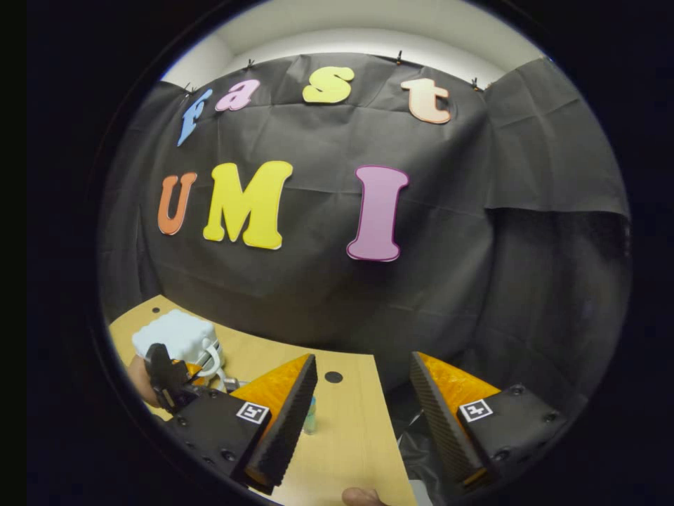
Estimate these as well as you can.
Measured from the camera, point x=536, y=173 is 0.530 m away.
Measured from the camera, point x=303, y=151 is 0.732 m away.
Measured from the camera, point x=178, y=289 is 0.843 m away.
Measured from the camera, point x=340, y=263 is 0.761 m away.
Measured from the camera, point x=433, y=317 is 0.776 m away.
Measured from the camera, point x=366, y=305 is 0.781 m away.
